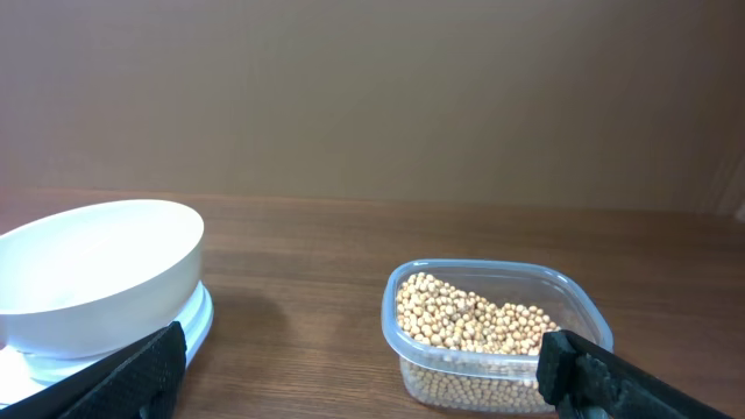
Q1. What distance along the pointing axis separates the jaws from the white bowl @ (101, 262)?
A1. That'd be 234 mm.

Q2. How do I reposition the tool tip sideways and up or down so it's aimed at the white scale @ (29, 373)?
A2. 249 mm to the left and 152 mm down in the tool frame.

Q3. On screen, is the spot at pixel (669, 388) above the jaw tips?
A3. No.

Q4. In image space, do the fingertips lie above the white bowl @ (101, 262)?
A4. No.

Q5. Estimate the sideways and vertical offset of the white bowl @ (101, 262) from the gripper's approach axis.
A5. In the gripper's frame, pointing the fingers straight at the white bowl @ (101, 262) calls for a shift of 260 mm to the left and 127 mm down.

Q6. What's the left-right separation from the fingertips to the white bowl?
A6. Looks like 260 mm to the left.

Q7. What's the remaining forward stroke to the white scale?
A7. Looks like 126 mm.

